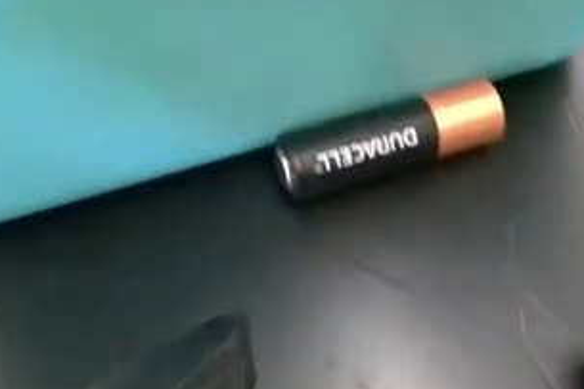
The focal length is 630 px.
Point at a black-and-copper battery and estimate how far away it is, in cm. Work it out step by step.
Pixel: (339, 154)
Edge pixels: (278, 172), (502, 106)
Span in pixels = sqrt((502 - 278)**2 + (172 - 106)**2) = 234 px
True span ~ 4.6 cm
Depth = focal length * true span / span in pixels = 630 * 4.6 / 234 = 12.4 cm
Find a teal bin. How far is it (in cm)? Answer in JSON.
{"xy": [23, 46], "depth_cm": 8.2}
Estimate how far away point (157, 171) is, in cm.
11.3
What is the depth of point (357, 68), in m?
0.109
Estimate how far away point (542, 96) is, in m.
0.141
